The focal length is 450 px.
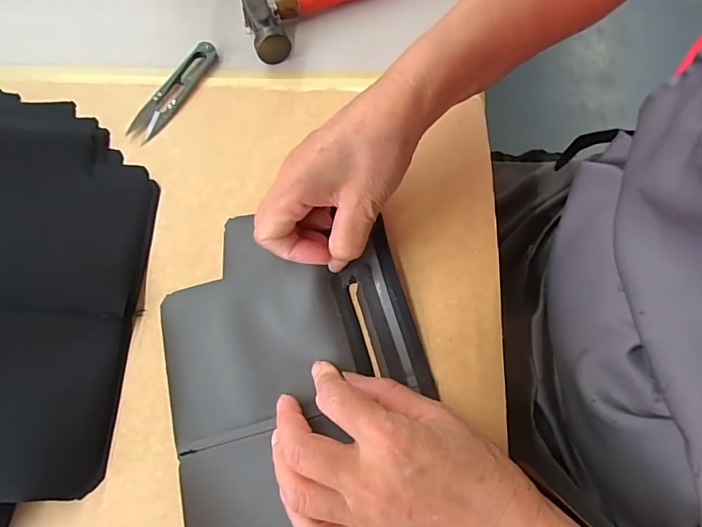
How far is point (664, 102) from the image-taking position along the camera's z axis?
227 millimetres

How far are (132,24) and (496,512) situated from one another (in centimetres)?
46.5

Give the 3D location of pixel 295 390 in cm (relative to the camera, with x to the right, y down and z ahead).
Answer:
(-3.5, 8.1, 29.0)

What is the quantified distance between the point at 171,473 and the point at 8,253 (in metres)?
0.18

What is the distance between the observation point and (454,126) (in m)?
0.35

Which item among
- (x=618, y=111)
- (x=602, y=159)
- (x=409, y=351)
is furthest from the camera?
(x=618, y=111)

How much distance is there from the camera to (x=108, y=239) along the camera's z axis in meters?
0.32

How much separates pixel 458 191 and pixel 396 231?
0.06 meters

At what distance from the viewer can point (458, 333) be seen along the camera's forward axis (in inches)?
11.72

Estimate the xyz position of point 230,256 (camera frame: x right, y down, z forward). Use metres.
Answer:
(-0.087, -0.005, 0.325)

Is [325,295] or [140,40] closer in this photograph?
[325,295]

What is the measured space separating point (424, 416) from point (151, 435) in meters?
0.17

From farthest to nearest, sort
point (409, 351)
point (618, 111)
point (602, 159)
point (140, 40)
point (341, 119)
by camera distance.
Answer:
point (618, 111), point (140, 40), point (602, 159), point (409, 351), point (341, 119)

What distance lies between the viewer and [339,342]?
29.8 centimetres

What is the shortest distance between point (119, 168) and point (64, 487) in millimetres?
222

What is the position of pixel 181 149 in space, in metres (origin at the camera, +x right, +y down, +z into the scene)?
(-0.134, -0.090, 0.357)

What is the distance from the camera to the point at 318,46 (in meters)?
0.39

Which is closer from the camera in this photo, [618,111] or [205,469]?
[205,469]

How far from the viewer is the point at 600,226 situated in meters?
0.30

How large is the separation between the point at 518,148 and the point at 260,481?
1353 millimetres

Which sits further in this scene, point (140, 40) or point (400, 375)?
point (140, 40)

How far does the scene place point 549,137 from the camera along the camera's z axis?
1.37 meters

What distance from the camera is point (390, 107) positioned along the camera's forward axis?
0.837 ft
